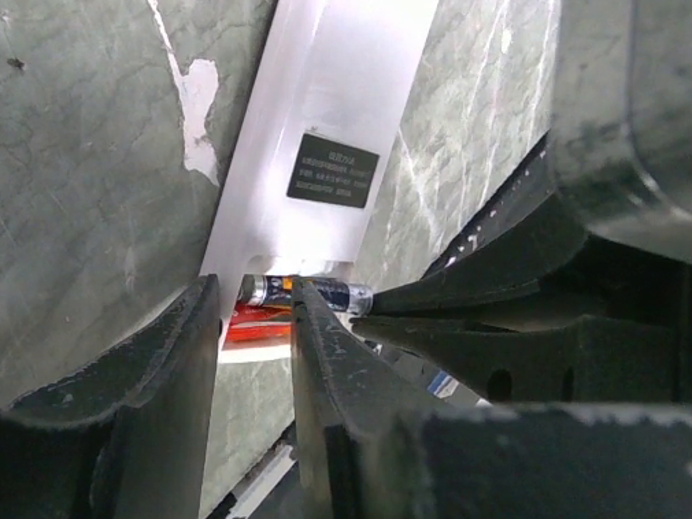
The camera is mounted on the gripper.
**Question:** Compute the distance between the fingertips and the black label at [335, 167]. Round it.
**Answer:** 4 centimeters

